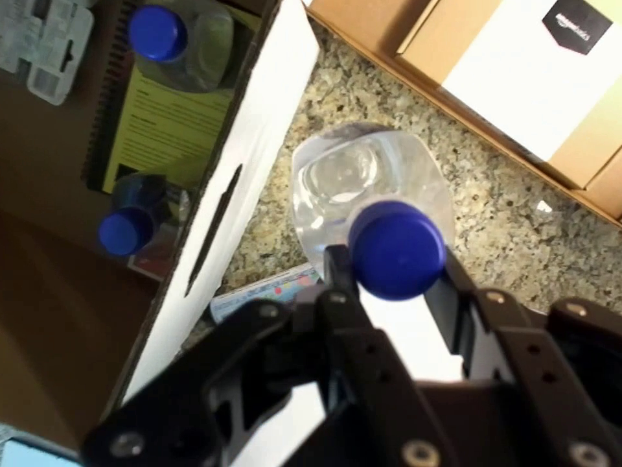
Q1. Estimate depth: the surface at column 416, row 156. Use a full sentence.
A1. Measured from the camera, the surface at column 416, row 156 is 18.4 centimeters away.

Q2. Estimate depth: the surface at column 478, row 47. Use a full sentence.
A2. Measured from the camera, the surface at column 478, row 47 is 44.4 centimeters away.

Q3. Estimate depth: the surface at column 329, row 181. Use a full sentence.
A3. Measured from the camera, the surface at column 329, row 181 is 18.8 centimeters away.

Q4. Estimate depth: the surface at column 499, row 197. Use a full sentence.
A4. Measured from the camera, the surface at column 499, row 197 is 50.6 centimeters away.

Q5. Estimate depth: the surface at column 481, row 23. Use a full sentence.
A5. Measured from the camera, the surface at column 481, row 23 is 44.0 centimeters away.

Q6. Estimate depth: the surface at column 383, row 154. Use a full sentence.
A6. Measured from the camera, the surface at column 383, row 154 is 18.3 centimeters away.

